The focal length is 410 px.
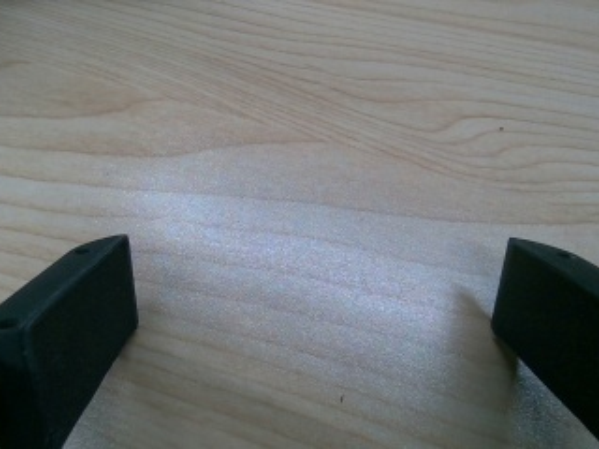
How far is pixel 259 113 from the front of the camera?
4.33 inches

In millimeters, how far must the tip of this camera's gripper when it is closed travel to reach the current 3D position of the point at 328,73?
53

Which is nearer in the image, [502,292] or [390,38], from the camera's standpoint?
[502,292]

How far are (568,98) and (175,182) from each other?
0.366 feet

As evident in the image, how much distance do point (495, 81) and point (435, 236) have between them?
0.058 m

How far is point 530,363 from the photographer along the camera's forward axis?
0.070 meters

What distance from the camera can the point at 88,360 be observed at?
0.190 feet

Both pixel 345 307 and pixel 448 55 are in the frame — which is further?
pixel 448 55

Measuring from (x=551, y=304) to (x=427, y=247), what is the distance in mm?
30

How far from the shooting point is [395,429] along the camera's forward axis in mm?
74

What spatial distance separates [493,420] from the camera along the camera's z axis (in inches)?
3.00

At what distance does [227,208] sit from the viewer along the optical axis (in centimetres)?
9.4

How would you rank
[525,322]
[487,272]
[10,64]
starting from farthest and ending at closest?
[10,64] > [487,272] > [525,322]

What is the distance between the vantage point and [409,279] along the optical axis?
0.291 feet

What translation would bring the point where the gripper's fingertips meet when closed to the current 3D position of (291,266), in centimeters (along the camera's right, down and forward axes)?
(-0.5, 0.1, -2.4)

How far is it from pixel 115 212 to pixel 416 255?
0.069m

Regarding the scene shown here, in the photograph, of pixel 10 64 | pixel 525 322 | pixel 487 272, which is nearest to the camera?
pixel 525 322

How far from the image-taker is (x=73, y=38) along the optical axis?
0.122m

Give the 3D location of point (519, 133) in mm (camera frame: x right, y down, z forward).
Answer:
(58, -24, 111)

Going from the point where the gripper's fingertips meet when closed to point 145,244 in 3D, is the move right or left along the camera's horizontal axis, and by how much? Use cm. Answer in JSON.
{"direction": "left", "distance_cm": 3.7}

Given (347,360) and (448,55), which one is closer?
(347,360)

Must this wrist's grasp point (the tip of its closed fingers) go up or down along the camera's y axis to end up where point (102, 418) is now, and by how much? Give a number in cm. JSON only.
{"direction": "down", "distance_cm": 2.7}

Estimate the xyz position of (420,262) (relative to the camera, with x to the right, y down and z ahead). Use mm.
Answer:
(26, 8, 91)

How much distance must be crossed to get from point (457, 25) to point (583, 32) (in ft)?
0.130

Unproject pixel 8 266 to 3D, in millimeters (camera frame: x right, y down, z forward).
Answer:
(-63, 9, 84)

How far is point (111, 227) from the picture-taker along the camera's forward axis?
90 millimetres

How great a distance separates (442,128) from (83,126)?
96 mm
